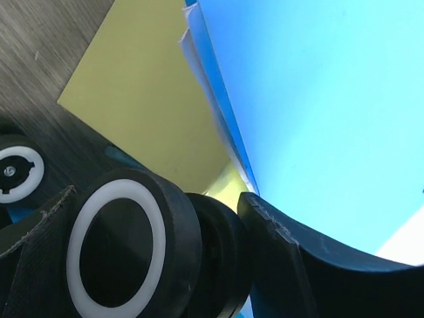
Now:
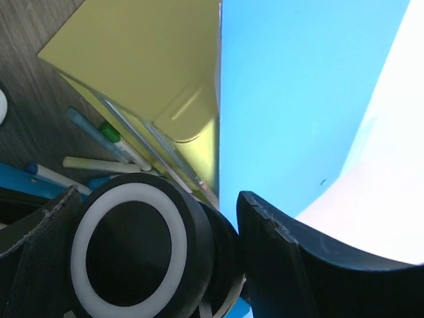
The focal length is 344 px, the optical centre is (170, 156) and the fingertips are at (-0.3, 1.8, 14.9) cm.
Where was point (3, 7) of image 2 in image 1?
[11, 64]
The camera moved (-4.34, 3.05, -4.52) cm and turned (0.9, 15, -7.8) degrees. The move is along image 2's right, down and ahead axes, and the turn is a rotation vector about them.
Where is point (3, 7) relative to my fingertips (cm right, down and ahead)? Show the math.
In image 1: (11, 64)
Lens distortion: small
With the camera's turn undone = (11, 64) rotated by (-0.9, -15, 7.8) degrees = (-98, 23)
Shift in x = -98 - 3 = -101 px
Pixels from centre = -98 - 170 = -268 px
Depth = (focal length * move right - pixels from centre * move ahead) / shift = (344 * (-4.34) - (-268) * (-4.52)) / (-101) = (-1492.96 - 1211.36) / (-101) = -2704.32 / (-101) = 26.8 cm
Right of the camera: about -13.1 cm
Down from the camera: about -11.7 cm
From the fingertips = (right, down, depth) - fingertips = (-13.1, -11.7, 26.8) - (-0.3, 1.8, 14.9) = (-12.8, -13.5, 11.9) cm
Between the fingers? no
